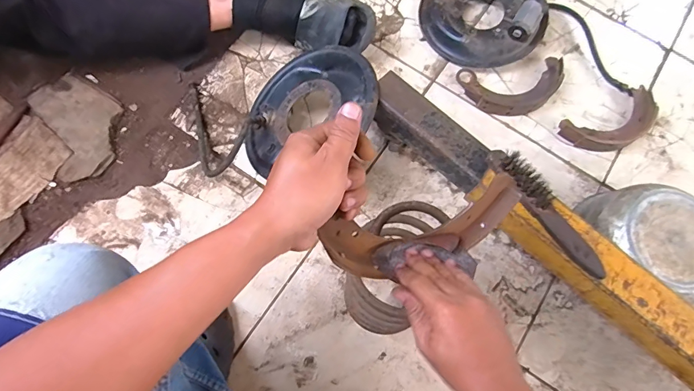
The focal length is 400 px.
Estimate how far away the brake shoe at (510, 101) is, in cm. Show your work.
Edge pixels: (456, 80), (563, 66)
Real span across the line of sight ≈ 23.1 cm
Apparent span = sqrt((563 - 456)^2 + (80 - 66)^2) = 108 px
Depth = focal length * real span / apparent span = 400 * 23.1 / 108 = 85.6 cm
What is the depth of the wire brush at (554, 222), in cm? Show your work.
Edge pixels: (498, 150), (604, 278)
Real span across the line of sight ≈ 24.7 cm
Apparent span = sqrt((604 - 498)^2 + (278 - 150)^2) = 166 px
Depth = focal length * real span / apparent span = 400 * 24.7 / 166 = 59.5 cm
